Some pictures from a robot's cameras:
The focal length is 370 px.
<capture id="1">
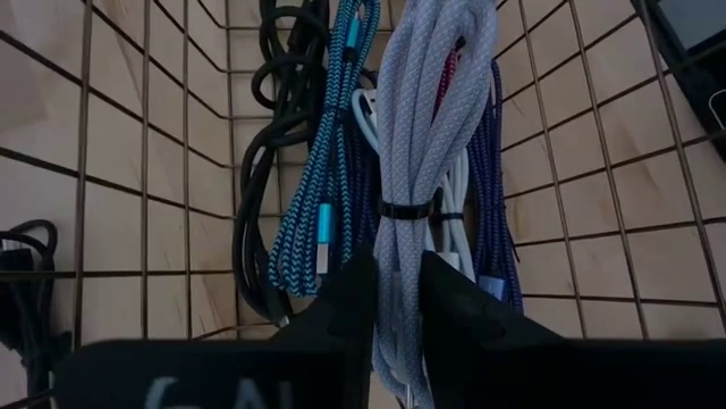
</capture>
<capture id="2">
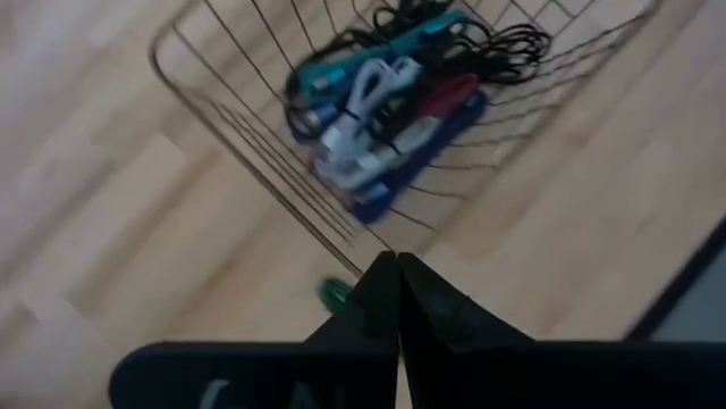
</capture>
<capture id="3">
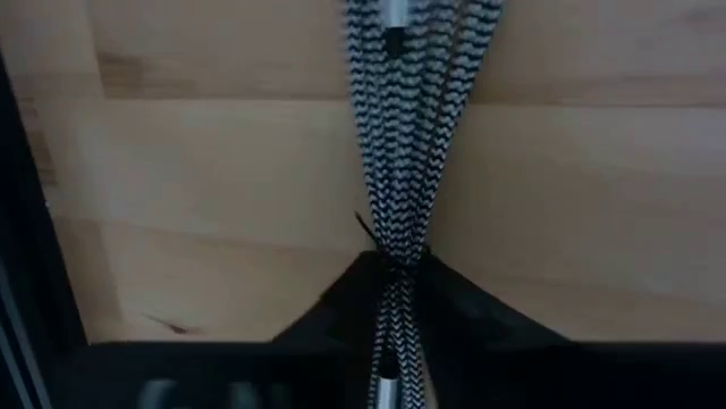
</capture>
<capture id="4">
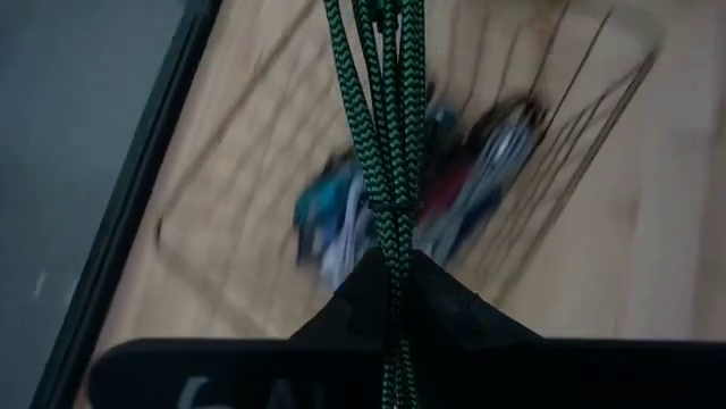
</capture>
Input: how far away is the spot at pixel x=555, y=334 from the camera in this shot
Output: 11.4 inches
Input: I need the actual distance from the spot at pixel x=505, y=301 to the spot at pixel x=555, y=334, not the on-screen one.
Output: 1.7 inches
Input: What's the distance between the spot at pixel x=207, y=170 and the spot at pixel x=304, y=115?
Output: 5.1 inches
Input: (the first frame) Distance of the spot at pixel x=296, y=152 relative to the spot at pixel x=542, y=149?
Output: 6.2 inches
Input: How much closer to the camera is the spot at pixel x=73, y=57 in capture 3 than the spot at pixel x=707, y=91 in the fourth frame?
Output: 7.3 inches
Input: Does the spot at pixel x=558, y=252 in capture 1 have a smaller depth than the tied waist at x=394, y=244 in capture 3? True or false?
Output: false
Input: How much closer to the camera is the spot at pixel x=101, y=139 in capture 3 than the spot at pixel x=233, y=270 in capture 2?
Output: 8.7 inches
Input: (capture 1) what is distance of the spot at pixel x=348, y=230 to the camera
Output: 6.2 inches
